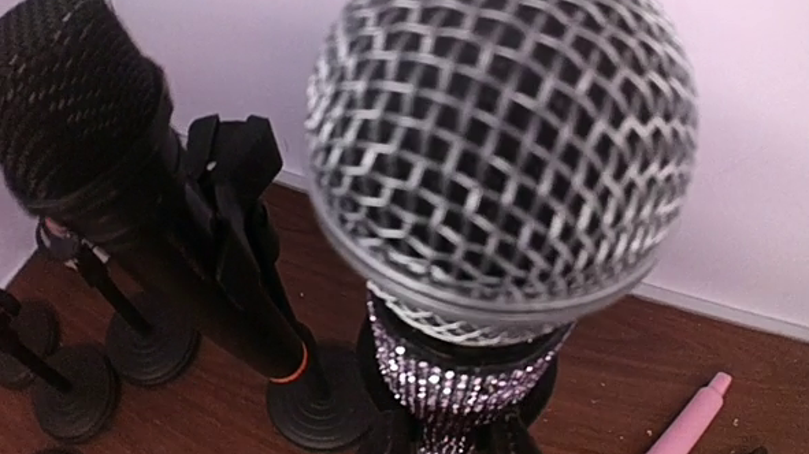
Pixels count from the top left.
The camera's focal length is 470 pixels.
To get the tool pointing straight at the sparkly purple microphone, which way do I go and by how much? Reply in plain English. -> Slide 0.4cm right and 7.5cm up.
